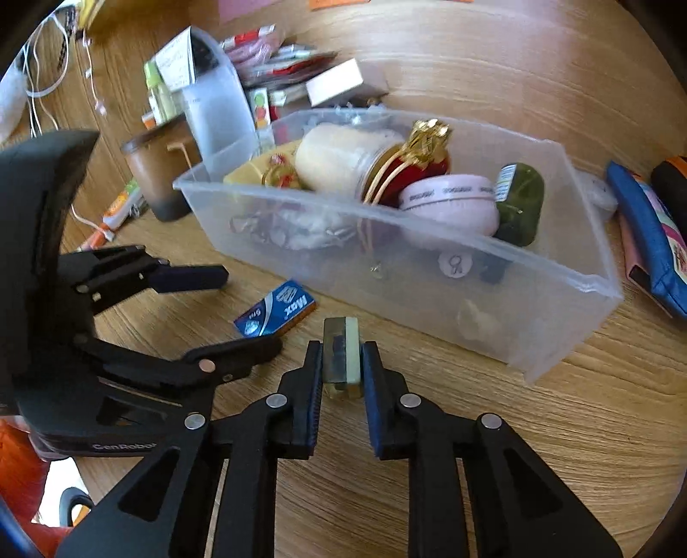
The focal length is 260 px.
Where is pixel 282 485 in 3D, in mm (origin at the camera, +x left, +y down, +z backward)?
(26, 93, -95)

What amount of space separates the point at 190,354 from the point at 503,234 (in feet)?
0.597

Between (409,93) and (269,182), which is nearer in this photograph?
(269,182)

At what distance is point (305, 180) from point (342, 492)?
0.185 meters

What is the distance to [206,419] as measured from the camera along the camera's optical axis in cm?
6.5

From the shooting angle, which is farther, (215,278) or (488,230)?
(215,278)

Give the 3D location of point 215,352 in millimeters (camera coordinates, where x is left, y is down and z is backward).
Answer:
(55, 30, -105)

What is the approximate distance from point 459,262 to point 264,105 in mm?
281

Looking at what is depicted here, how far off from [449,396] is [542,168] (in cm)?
18.8

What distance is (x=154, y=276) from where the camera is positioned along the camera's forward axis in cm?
13.4

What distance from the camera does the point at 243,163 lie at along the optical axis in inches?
7.92

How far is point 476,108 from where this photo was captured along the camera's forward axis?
231 millimetres

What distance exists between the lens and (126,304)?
187 mm

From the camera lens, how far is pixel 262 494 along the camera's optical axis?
43mm

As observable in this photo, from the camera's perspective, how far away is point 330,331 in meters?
0.120

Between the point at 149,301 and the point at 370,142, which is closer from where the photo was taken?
the point at 370,142

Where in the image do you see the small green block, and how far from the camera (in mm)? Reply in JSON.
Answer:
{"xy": [341, 353], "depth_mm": 111}

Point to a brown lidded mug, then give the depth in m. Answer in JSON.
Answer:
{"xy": [157, 171], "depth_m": 0.214}

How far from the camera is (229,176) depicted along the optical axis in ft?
0.596
